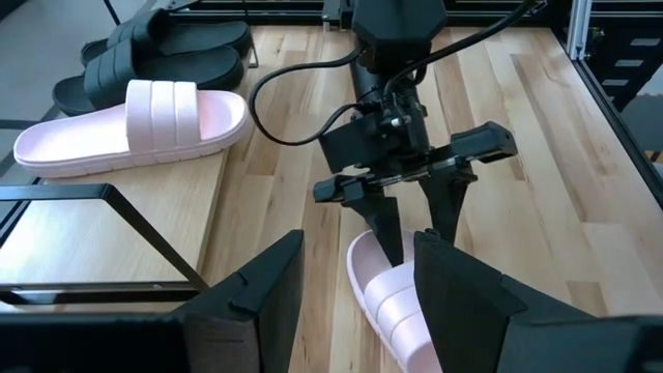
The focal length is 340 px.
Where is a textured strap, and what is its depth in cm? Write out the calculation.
Location: (109, 70)
Endpoints: (85, 91), (133, 67)
Apparent size = √((133 - 85)² + (91 - 67)²) = 54 px
Real size ≈ 6.2 cm
Depth = focal length × real size / apparent size = 340 × 6.2 / 54 = 39.0 cm
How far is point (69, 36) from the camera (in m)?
2.45
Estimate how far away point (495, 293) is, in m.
0.07
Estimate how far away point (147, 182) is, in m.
0.36
